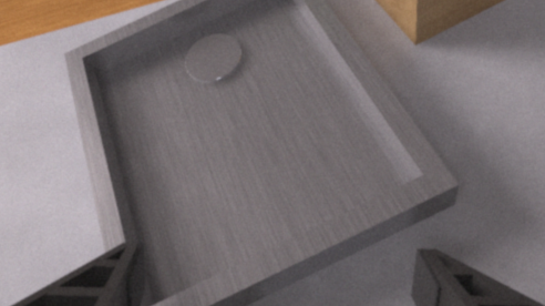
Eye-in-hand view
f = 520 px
### Measure how far the spot at pixel (98, 132) is from the gripper's fingertips.
0.087m

### Should the arm shift up or down, in the image from its camera, to be aimed at the tray located at (245, 149)?
up

### what's the in-plane offset to the coin located at (214, 58) from the tool tip's line
0.022m left; 0.038m up

### By how much, and which way, is the tray located at (245, 149) off to the side of the gripper?
0.009m left

### How far is the tray located at (245, 149) in front of your fingers, counting only the direction they point?
0.052m

### Quick sanity check: is the spot at pixel (348, 74) closer than 0.2m to the end effector tips? Reply YES or NO.
YES

### what's the forward distance to the coin located at (214, 58) from the fingertips along the gripper's pointing direction
0.085m

